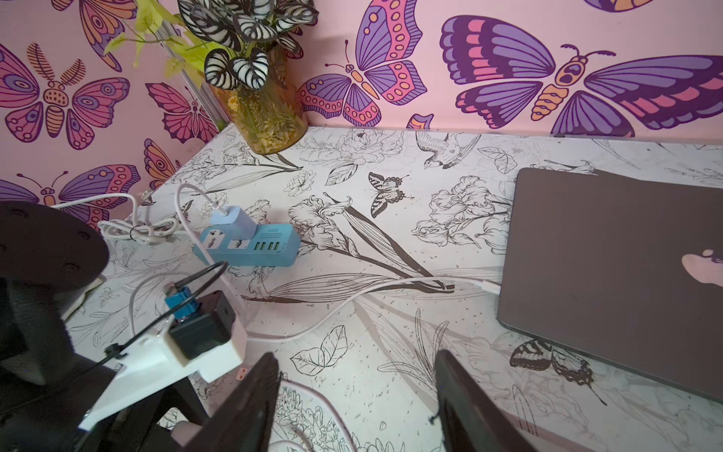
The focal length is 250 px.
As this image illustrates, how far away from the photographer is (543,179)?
0.33m

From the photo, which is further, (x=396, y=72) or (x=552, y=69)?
(x=396, y=72)

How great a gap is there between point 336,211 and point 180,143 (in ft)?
1.83

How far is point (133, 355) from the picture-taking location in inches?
6.63

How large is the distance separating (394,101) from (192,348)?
1.591 feet

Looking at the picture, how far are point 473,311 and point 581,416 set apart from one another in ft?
0.33

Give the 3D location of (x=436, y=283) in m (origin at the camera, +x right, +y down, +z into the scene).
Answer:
(0.094, 0.066, 0.293)

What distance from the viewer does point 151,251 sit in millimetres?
452

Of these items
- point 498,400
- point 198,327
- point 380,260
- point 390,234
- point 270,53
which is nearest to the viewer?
point 198,327

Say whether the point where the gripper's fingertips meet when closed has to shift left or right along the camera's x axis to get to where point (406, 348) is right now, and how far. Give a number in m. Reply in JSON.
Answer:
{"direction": "right", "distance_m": 0.052}

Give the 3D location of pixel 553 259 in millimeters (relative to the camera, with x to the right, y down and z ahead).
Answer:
(208, 37, 266)

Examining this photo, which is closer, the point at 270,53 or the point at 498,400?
the point at 498,400

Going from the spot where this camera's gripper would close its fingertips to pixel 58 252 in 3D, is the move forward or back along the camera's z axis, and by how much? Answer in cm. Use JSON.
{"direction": "forward", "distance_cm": 4.6}

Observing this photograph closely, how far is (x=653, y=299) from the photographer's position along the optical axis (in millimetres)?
224

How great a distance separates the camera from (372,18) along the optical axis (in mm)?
418

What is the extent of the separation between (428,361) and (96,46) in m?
0.80

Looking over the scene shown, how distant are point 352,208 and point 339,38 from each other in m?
0.30

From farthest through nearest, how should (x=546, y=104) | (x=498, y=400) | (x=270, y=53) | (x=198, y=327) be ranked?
(x=270, y=53), (x=546, y=104), (x=498, y=400), (x=198, y=327)

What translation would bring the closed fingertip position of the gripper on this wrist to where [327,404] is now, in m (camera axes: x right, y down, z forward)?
(-0.027, 0.114, 0.150)

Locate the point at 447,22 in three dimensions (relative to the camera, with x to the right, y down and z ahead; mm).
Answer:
(139, -278, 380)

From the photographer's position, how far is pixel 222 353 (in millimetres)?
176

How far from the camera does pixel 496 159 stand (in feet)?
1.28

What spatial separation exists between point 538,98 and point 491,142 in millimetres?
89

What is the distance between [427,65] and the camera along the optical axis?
0.43 metres

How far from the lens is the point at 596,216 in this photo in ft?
0.93

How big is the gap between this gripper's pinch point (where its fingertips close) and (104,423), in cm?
17.7
